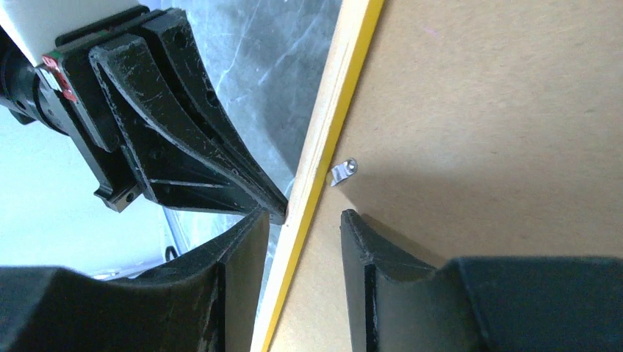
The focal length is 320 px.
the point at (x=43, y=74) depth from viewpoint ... 13.0cm.
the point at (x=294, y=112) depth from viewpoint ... 20.4cm.
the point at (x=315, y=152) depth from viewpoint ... 16.1cm.
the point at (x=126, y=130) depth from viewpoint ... 15.6cm.
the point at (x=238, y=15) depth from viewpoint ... 24.8cm.
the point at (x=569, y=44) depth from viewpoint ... 8.1cm.
